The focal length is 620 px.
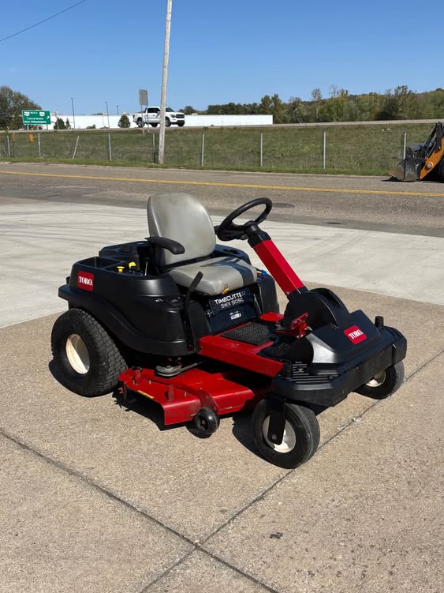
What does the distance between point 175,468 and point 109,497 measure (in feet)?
1.20

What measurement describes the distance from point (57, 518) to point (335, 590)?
1.22 meters

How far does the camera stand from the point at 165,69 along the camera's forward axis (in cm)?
2232

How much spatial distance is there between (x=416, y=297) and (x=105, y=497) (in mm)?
3948

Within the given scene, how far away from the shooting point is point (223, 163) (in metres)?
25.9

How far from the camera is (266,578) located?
2348 millimetres

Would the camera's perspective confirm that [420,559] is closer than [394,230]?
Yes

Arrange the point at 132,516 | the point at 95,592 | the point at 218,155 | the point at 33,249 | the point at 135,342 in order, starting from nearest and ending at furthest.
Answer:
the point at 95,592 → the point at 132,516 → the point at 135,342 → the point at 33,249 → the point at 218,155

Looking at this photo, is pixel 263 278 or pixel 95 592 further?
pixel 263 278

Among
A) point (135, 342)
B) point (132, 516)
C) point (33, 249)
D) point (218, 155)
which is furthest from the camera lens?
point (218, 155)

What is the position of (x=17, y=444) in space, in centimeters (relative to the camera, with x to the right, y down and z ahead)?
(-108, 79, 335)

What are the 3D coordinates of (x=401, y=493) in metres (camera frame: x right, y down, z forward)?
(0.82, 0.90, 2.84)

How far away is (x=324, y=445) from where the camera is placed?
10.7 feet

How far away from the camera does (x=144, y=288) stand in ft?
11.3

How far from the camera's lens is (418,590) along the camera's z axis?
2263 mm

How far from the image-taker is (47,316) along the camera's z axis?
5.57m

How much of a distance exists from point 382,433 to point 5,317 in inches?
142

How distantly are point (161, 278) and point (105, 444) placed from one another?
941mm

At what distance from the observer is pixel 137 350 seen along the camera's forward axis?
3.56 meters

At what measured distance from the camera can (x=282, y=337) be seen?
3387 millimetres

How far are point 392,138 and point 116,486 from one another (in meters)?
33.0

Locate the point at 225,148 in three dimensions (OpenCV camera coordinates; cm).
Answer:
(21, -762, 3168)

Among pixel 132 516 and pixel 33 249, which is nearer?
pixel 132 516
